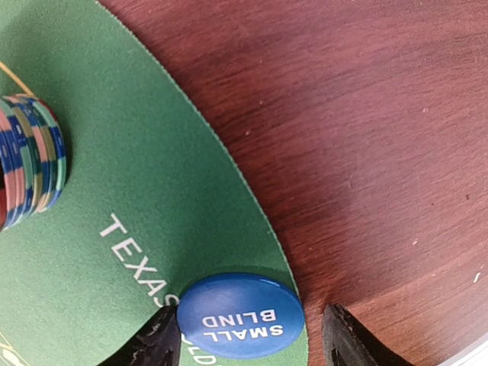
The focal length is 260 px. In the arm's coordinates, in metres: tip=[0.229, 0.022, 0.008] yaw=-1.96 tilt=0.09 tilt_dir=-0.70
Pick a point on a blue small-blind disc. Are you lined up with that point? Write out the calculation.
Blue small-blind disc: at (236, 316)
Spot straight below the gripper: (251, 320)
Offset right in the picture ≈ -0.005 m
Offset up in the picture ≈ 0.008 m
Picture right, in the arm's axes = (cos(yaw), sin(yaw)) = (cos(-1.96), sin(-1.96)) = (-0.379, -0.925)
Picture up, in the arm's axes = (-sin(yaw), cos(yaw)) = (0.925, -0.379)
Move = offset right × picture right + offset up × picture up = -0.005 × (-0.379, -0.925) + 0.008 × (0.925, -0.379) = (0.009, 0.002) m
New position = tip + move = (0.229, 0.022) + (0.009, 0.002) = (0.238, 0.024) m
Distance to move = √(0.009² + 0.002²) = 0.009 m
Lined up (within 0.02 m)? 0.009 < 0.02, so yes
